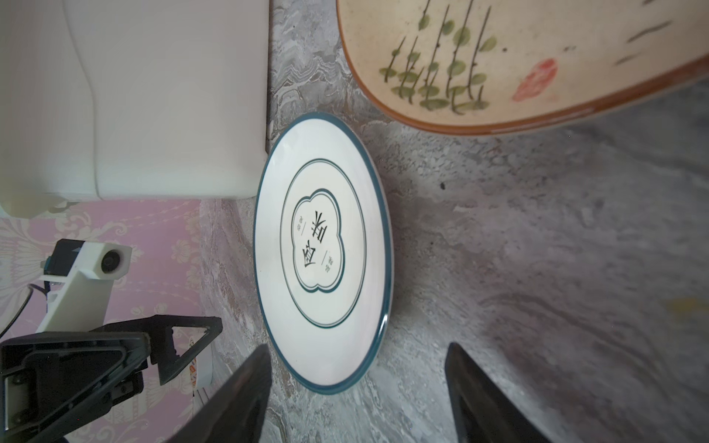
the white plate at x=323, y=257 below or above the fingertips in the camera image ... above
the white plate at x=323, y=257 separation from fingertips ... 94 mm
